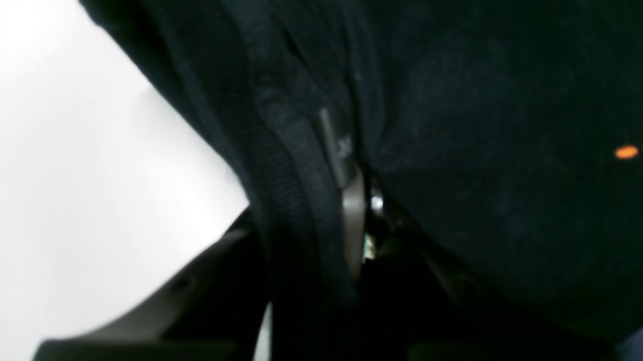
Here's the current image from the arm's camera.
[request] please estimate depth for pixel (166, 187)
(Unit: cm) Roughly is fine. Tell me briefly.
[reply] Roughly 12 centimetres.
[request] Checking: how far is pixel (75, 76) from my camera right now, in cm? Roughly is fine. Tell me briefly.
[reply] It's roughly 11 centimetres from the lens.
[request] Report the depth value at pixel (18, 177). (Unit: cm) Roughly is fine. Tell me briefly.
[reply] 12 centimetres, roughly.
